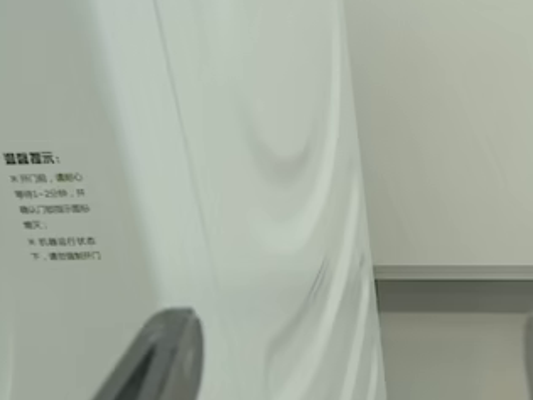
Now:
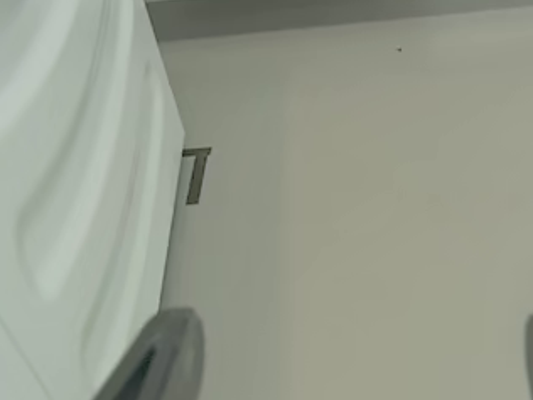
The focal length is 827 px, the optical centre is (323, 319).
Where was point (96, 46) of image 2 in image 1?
[347, 330]
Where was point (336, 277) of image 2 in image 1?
out of view
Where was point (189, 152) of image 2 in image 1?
out of view
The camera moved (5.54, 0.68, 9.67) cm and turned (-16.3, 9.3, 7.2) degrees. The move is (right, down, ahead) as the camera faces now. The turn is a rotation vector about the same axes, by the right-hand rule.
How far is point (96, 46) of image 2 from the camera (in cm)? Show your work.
In image 1: (347, 330)
Lens distortion: small
Without the rotation = (347, 330) rotated by (16.3, -9.3, -7.2) degrees = (196, 94)
Disparity in x = 196 - 96 = 100 px
Pixels from centre = 196 - 323 = -127 px
Depth = (focal length * move right - pixels from centre * move ahead) / disparity = (827 * 5.54 - (-127) * 9.67) / 100 = (4581.58 - (-1228.09)) / 100 = 5809.67 / 100 = 58.1 cm
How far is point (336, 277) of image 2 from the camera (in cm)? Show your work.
In image 1: out of view, so can't triangulate
Depth ≈ 69.1 cm
